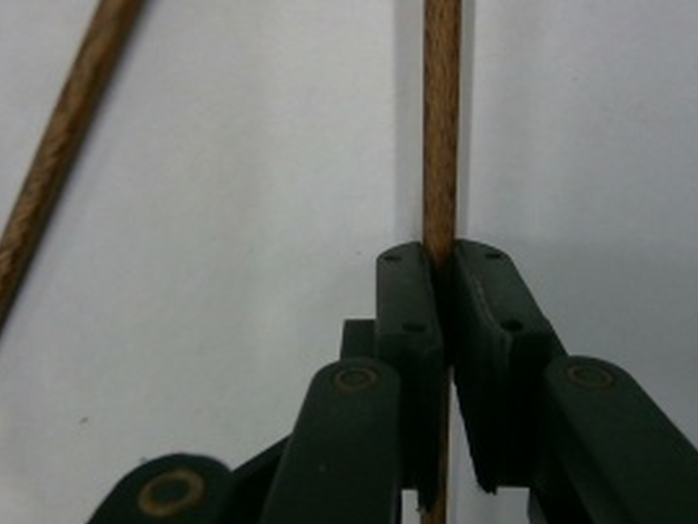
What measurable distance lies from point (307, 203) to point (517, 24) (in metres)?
0.052

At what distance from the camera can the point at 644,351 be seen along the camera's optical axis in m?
0.109

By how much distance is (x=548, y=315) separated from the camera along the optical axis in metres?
0.110

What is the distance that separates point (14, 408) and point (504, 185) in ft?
0.384

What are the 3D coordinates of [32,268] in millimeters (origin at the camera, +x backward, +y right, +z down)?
(-124, -67, 1)

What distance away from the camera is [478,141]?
105 mm

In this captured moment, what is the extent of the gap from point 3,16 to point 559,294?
0.400ft

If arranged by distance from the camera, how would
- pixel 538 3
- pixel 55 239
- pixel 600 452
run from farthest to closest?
pixel 55 239 → pixel 538 3 → pixel 600 452

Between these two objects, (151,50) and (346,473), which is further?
(151,50)

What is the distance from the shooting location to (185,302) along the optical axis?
0.395ft

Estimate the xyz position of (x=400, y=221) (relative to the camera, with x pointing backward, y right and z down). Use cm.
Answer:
(-10.8, 1.0, -0.8)

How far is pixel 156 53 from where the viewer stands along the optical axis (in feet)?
0.363

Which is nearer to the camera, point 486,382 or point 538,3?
point 486,382

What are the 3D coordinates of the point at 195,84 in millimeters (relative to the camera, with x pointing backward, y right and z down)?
(-111, -29, -35)

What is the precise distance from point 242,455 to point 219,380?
18 mm

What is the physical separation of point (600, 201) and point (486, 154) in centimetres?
2.4

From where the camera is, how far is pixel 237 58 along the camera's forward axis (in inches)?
4.28

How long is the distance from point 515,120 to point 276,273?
56 mm

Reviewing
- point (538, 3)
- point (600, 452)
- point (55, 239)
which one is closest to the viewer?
point (600, 452)

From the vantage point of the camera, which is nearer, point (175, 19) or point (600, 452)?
point (600, 452)

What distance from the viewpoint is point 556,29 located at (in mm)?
99

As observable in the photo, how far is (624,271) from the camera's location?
0.106 meters

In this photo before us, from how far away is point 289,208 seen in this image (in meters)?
0.113
